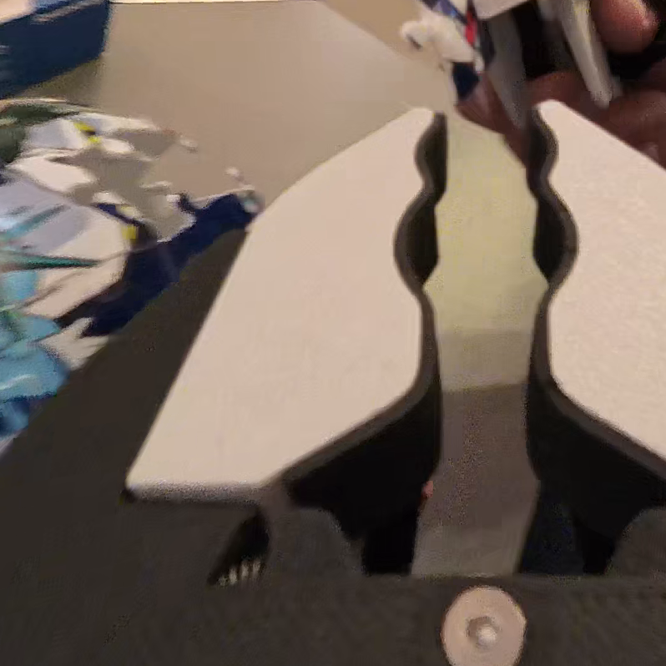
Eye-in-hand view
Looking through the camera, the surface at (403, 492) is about 0.082 m away.
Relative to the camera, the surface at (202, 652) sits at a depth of 0.058 m.
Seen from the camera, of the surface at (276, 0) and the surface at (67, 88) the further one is the surface at (276, 0).
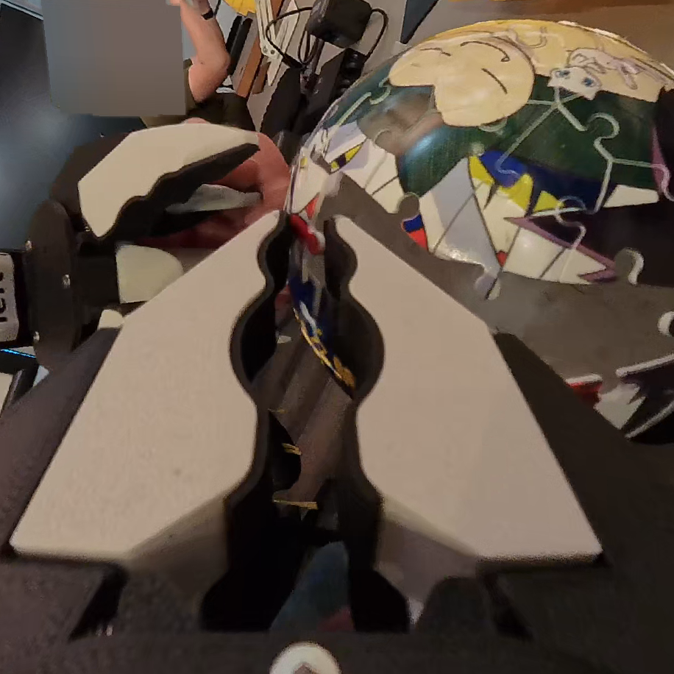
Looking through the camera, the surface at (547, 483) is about 0.075 m away.
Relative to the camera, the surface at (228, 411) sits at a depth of 0.081 m.
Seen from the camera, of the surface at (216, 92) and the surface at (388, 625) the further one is the surface at (216, 92).
